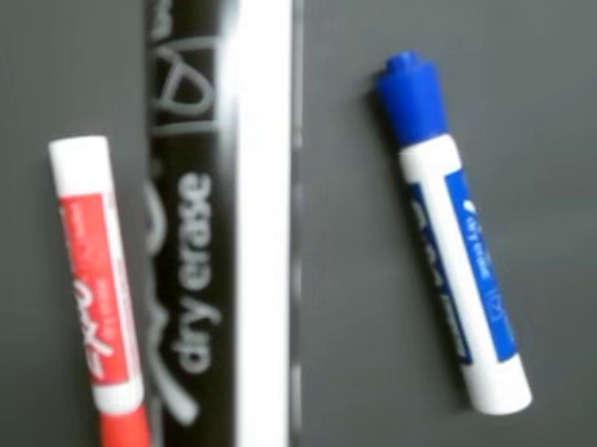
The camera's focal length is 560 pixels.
Which direction, right or left, must x grow across the image so that the blue-capped marker located at [451, 259] gets a larger x than the white-barrelled black marker located at [223, 249]?
=> Right.
If the image were flipped vertically, which would be further left, the white-barrelled black marker located at [223, 249] or the blue-capped marker located at [451, 259]?
=> The white-barrelled black marker.
In a re-render with exponential distance fog, which would show weaker contrast, the blue-capped marker located at [451, 259] or the white-barrelled black marker located at [223, 249]?
=> The blue-capped marker.
